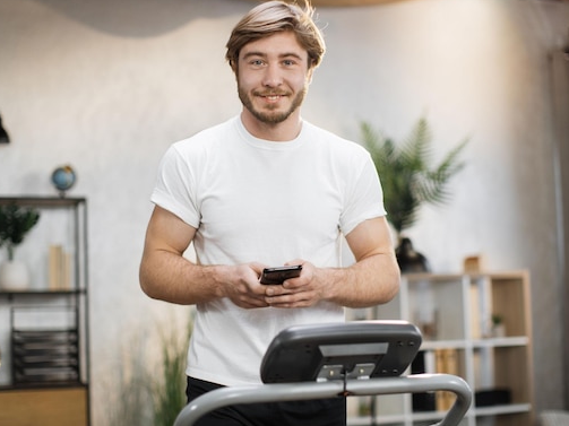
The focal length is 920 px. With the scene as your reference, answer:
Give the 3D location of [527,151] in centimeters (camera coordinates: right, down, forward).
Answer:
(160, -40, 601)

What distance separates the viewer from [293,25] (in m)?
1.98

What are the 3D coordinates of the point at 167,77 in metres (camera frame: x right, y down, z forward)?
(-0.67, -0.78, 5.26)

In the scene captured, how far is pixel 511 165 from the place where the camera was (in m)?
5.95

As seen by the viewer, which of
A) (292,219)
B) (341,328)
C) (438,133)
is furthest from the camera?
(438,133)

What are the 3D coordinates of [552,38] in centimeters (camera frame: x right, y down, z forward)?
(178, -115, 608)

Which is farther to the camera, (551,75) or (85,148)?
(551,75)

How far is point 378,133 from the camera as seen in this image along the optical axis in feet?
18.3

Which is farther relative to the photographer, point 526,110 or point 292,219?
point 526,110

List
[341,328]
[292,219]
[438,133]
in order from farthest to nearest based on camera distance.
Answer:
[438,133] → [292,219] → [341,328]

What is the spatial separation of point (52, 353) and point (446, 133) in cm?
275

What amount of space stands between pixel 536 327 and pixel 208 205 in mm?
4388

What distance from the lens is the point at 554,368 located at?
5.96m

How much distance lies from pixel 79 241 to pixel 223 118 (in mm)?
1086

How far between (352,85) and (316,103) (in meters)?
0.27

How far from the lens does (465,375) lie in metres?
5.27

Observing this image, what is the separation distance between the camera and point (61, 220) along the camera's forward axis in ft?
16.4

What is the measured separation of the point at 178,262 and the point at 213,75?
3493 mm

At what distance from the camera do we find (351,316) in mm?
5366

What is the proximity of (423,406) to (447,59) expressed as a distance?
2.20m

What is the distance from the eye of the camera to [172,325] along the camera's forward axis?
512 cm

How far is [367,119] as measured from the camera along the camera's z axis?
5.61 metres

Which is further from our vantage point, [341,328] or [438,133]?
[438,133]
